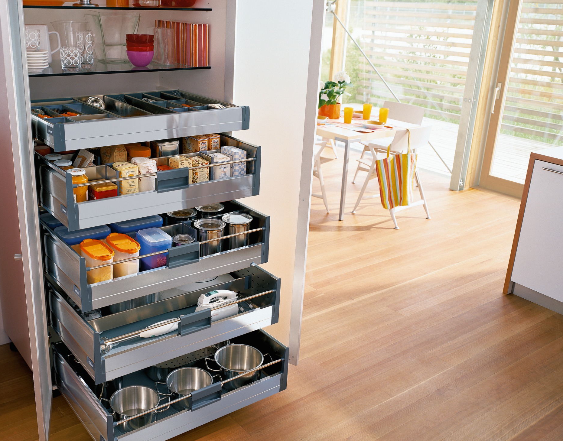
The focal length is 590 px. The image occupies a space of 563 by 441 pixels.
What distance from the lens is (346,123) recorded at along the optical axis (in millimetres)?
4756

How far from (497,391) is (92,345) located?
69.6 inches

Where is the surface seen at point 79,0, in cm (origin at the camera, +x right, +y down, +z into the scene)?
(-71, -78, 203)

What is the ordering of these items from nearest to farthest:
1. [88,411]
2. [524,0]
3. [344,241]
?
[88,411]
[344,241]
[524,0]

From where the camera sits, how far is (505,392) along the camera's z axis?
2.63 m

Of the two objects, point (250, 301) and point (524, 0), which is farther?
point (524, 0)

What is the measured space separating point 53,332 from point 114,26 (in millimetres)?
1211

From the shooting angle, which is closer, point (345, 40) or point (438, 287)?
point (438, 287)

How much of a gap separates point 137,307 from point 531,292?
7.99ft

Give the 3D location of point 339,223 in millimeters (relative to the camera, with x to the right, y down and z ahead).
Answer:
(447, 21, 4621)

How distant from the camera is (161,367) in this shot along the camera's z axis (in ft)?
7.56

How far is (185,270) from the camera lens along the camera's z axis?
6.55ft

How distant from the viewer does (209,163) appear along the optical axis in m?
2.00

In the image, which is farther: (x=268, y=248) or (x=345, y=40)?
(x=345, y=40)

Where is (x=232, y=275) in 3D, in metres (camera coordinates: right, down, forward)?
(-0.20, 0.23, 2.40)

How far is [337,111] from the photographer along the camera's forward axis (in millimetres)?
4845

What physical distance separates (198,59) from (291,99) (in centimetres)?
40

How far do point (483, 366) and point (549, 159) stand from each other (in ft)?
3.89

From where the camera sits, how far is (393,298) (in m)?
3.42

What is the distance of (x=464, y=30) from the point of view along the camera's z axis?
5.49m

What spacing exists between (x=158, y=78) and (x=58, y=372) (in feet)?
4.20

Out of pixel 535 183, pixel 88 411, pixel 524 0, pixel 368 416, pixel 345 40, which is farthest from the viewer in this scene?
pixel 345 40

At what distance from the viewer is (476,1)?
17.7ft
